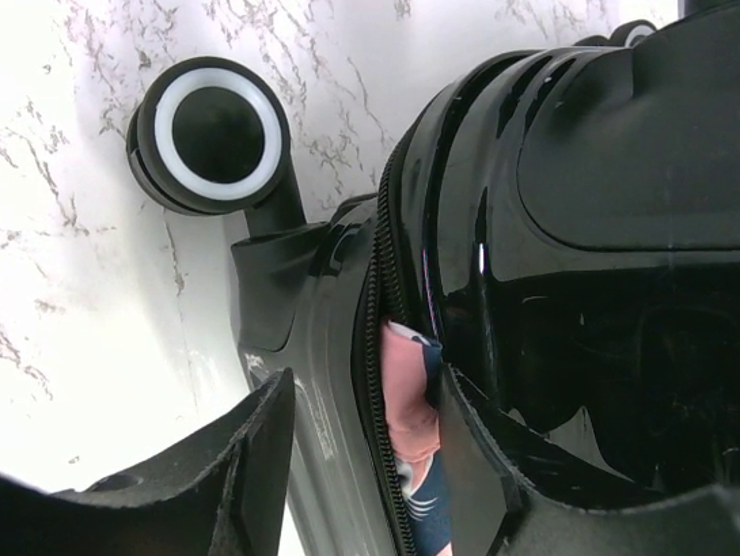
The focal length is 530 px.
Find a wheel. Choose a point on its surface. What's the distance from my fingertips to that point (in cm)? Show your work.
Where the fingertips would meet: pixel (364, 382), depth ≈ 14.9 cm
Wheel: pixel (207, 131), depth ≈ 19.1 cm
Forward = object depth - fingertip depth = 19.1 - 14.9 = 4.2 cm
Right of the fingertips ≈ -5.7 cm
Down from the fingertips ≈ -8.5 cm
Distance = sqrt(forward^2 + right^2 + down^2) = sqrt(4.2^2 + (-5.7)^2 + (-8.5)^2) = 11.1 cm
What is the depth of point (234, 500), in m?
0.08
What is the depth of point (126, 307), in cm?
21.9
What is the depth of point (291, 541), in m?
0.28
